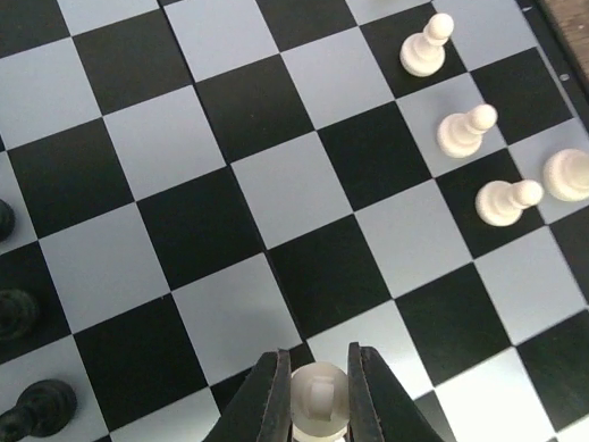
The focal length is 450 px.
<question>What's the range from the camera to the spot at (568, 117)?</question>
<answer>0.162 m</answer>
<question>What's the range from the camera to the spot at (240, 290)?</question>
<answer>0.145 m</answer>
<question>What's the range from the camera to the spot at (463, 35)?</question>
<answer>0.165 m</answer>
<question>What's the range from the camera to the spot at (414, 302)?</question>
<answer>0.147 m</answer>
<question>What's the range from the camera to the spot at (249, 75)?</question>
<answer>0.157 m</answer>
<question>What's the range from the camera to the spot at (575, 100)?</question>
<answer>0.163 m</answer>
